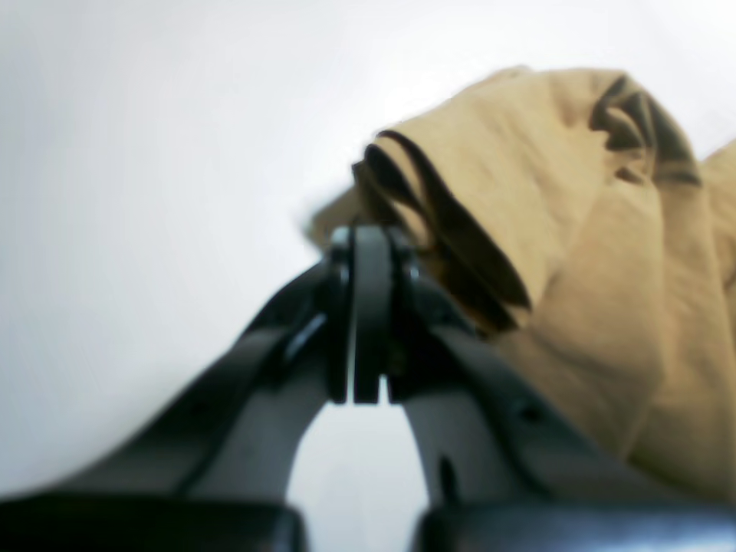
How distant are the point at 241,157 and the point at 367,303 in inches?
5.68

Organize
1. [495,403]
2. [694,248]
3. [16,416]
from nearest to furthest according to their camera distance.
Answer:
[495,403], [16,416], [694,248]

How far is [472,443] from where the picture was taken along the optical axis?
0.067 meters

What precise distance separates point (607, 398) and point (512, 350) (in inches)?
1.77

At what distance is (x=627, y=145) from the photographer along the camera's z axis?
0.249 meters

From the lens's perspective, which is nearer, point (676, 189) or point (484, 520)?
point (484, 520)

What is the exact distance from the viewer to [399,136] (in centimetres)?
17.1

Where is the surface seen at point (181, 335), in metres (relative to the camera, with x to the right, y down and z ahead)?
(-0.081, 0.026, 0.179)

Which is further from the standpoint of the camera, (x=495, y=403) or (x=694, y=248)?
(x=694, y=248)

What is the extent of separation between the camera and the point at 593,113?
250mm

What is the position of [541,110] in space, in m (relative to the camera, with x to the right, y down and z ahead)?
(0.090, -0.086, 0.219)

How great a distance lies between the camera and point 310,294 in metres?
0.094

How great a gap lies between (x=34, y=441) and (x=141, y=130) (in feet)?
0.465

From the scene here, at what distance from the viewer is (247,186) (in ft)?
0.672

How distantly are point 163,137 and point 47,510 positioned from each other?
0.197 metres

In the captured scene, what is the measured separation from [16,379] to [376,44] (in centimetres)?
24.6

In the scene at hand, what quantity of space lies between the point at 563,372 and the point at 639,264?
63mm

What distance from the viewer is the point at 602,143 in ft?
0.813

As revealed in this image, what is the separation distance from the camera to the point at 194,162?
0.661 feet

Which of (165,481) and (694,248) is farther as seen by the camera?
(694,248)

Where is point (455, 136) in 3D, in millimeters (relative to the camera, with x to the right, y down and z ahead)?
(37, -60, 179)

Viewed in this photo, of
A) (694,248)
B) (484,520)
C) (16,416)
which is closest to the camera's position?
(484,520)

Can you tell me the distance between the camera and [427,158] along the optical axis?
0.550 ft
